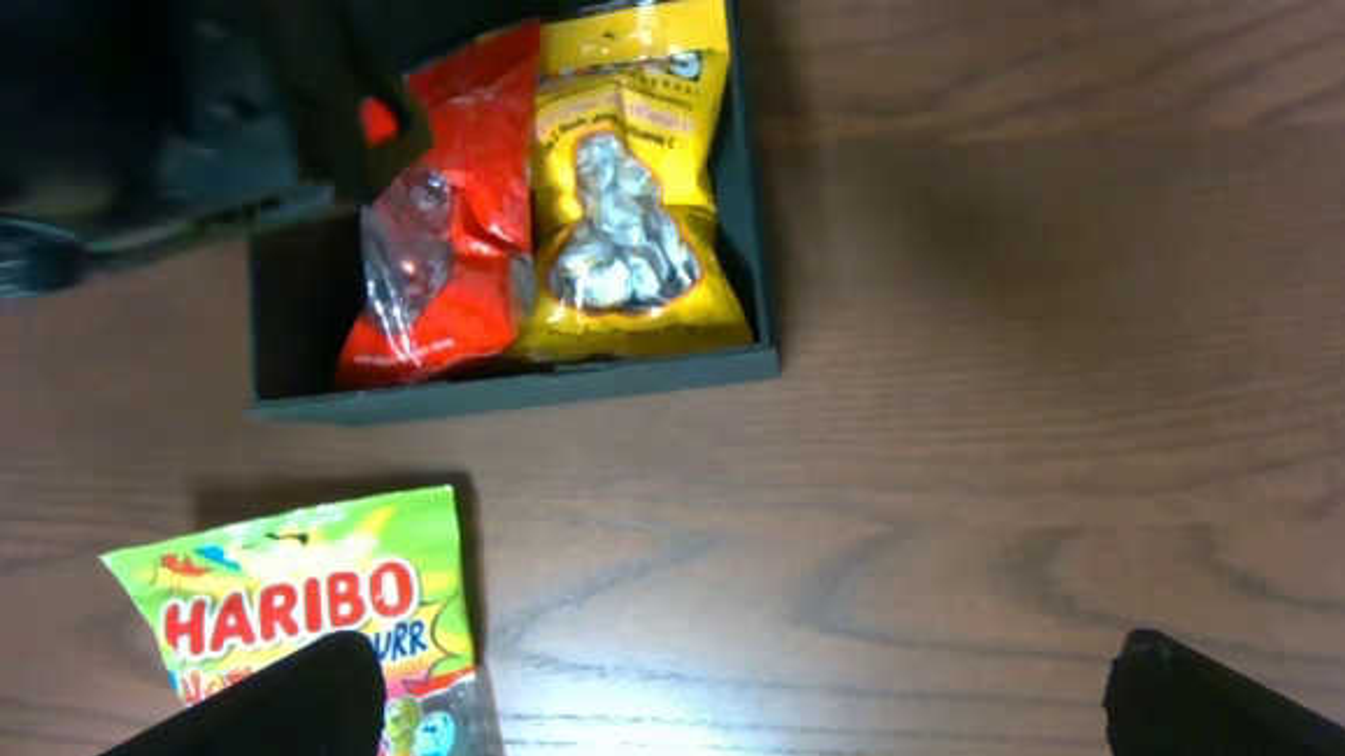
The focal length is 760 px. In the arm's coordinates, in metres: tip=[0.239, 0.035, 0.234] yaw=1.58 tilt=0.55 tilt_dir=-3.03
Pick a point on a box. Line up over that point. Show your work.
Box: pixel (303, 257)
Going straight down, the gripper lands at: (774, 561)
Offset right in the image ≈ -0.196 m
Offset up in the image ≈ 0.128 m
Image right, in the arm's axes = (cos(yaw), sin(yaw)) = (cos(1.58), sin(1.58)) = (-0.009, 1.000)
Image up, in the arm's axes = (-sin(yaw), cos(yaw)) = (-1.000, -0.009)
Move = offset right × image right + offset up × image up = -0.196 × (-0.009, 1.000) + 0.128 × (-1.000, -0.009) = (-0.126, -0.197) m
New position = tip + move = (0.239, 0.035) + (-0.126, -0.197) = (0.113, -0.162) m
Distance to move = √((-0.126)² + (-0.197)²) = 0.234 m
Already lined up (within 0.02 m)? 0.234 ≥ 0.02, so no
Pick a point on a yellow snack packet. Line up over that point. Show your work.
Yellow snack packet: pixel (638, 301)
Going straight down, the gripper lands at: (774, 561)
Offset right in the image ≈ -0.054 m
Offset up in the image ≈ 0.108 m
Image right, in the arm's axes = (cos(yaw), sin(yaw)) = (cos(1.58), sin(1.58)) = (-0.009, 1.000)
Image up, in the arm's axes = (-sin(yaw), cos(yaw)) = (-1.000, -0.009)
Move = offset right × image right + offset up × image up = -0.054 × (-0.009, 1.000) + 0.108 × (-1.000, -0.009) = (-0.108, -0.055) m
New position = tip + move = (0.239, 0.035) + (-0.108, -0.055) = (0.131, -0.020) m
Distance to move = √((-0.108)² + (-0.055)²) = 0.121 m
Already lined up (within 0.02 m)? 0.121 ≥ 0.02, so no
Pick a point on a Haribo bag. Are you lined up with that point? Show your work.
Haribo bag: pixel (266, 582)
Going straight down, the gripper lands at: (774, 561)
Offset right in the image ≈ -0.215 m
Offset up in the image ≈ -0.009 m
Image right, in the arm's axes = (cos(yaw), sin(yaw)) = (cos(1.58), sin(1.58)) = (-0.009, 1.000)
Image up, in the arm's axes = (-sin(yaw), cos(yaw)) = (-1.000, -0.009)
Move = offset right × image right + offset up × image up = -0.215 × (-0.009, 1.000) + (-0.009) × (-1.000, -0.009) = (0.011, -0.215) m
New position = tip + move = (0.239, 0.035) + (0.011, -0.215) = (0.250, -0.180) m
Distance to move = √(0.011² + (-0.215)²) = 0.215 m
Lined up (within 0.02 m)? 0.215 ≥ 0.02, so no
